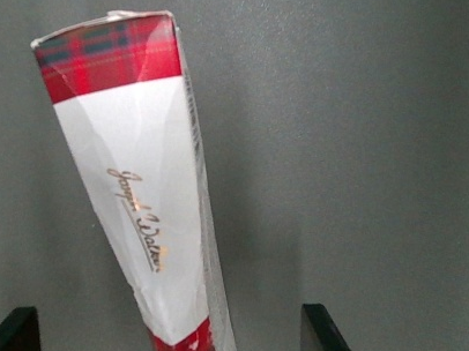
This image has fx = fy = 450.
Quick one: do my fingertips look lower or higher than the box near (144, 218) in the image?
Lower.

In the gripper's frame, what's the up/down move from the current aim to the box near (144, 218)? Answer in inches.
Up: 1.7 in.

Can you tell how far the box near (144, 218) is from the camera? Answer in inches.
5.1 in.

